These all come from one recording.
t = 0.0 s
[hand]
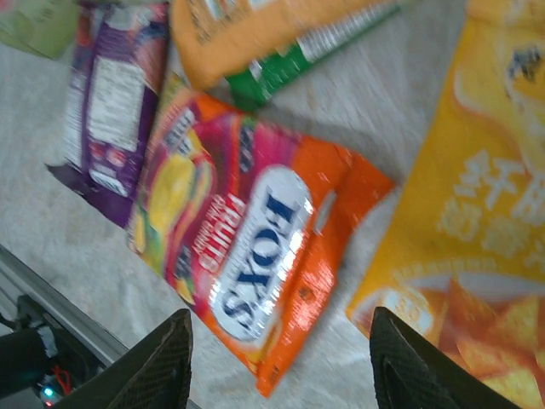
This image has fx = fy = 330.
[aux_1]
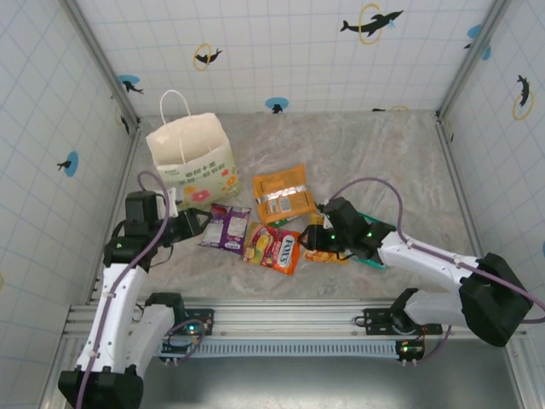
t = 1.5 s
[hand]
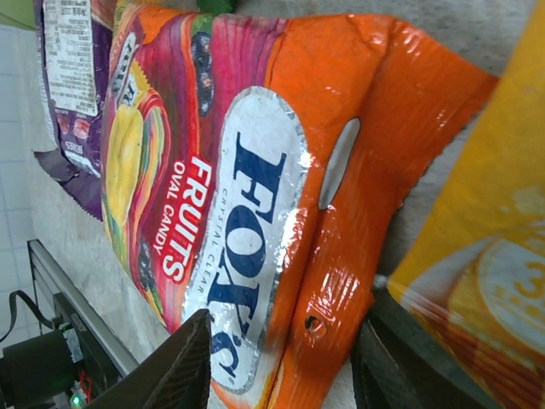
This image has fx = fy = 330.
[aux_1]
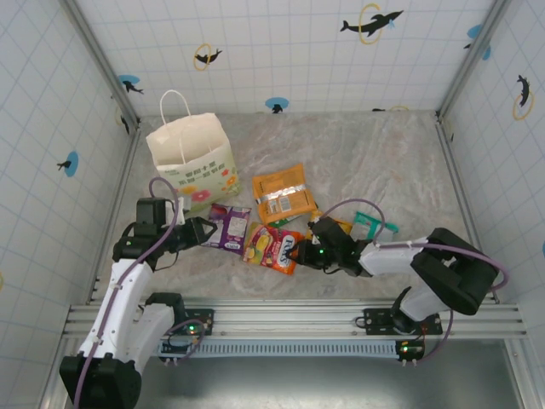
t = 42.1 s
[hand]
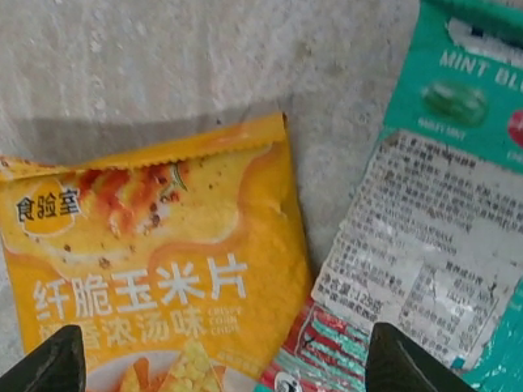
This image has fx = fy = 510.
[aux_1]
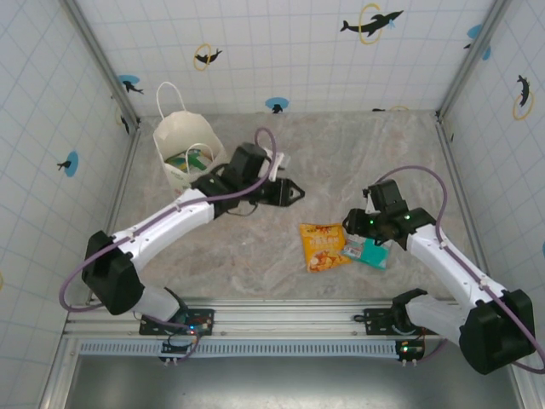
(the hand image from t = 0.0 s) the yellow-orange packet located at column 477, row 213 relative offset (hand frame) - right 3 inches; up 1 inch; forward 1 inch
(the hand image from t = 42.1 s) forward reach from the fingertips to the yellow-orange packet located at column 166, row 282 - 3 inches
